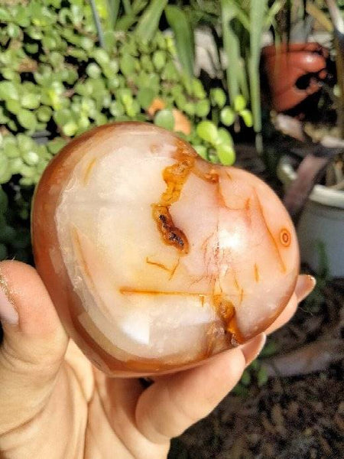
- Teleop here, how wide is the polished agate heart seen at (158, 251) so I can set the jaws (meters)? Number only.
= 0.078
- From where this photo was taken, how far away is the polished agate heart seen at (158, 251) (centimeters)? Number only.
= 22.3
